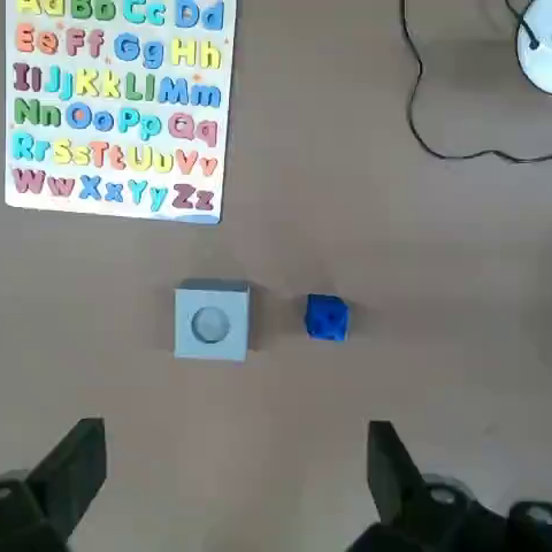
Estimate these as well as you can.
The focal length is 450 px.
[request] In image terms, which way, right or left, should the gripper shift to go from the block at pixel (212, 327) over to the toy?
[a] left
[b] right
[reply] [b] right
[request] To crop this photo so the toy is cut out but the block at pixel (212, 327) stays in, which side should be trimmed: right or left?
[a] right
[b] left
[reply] [a] right
